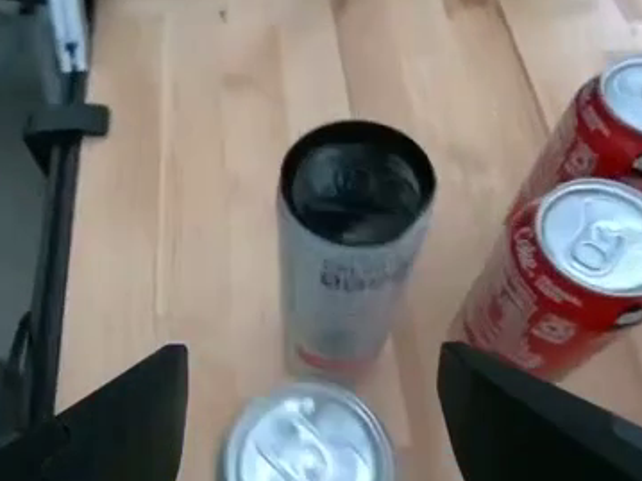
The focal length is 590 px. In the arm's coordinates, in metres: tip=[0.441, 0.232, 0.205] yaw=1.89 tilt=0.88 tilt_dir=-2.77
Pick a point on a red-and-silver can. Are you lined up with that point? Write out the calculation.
Red-and-silver can: at (582, 267)
Where the gripper would land if lowered vertically: (315, 461)
Offset right in the image ≈ 0.104 m
Offset up in the image ≈ 0.071 m
Image right, in the arm's axes = (cos(yaw), sin(yaw)) = (cos(1.89), sin(1.89)) = (-0.314, 0.949)
Image up, in the arm's axes = (-sin(yaw), cos(yaw)) = (-0.949, -0.314)
Move = offset right × image right + offset up × image up = 0.104 × (-0.314, 0.949) + 0.071 × (-0.949, -0.314) = (-0.100, 0.076) m
Goal = tip + move = (0.441, 0.232) + (-0.100, 0.076) = (0.341, 0.308) m
Length of the move = √((-0.100)² + 0.076²) = 0.126 m
Lined up (within 0.02 m)? 0.126 ≥ 0.02, so no
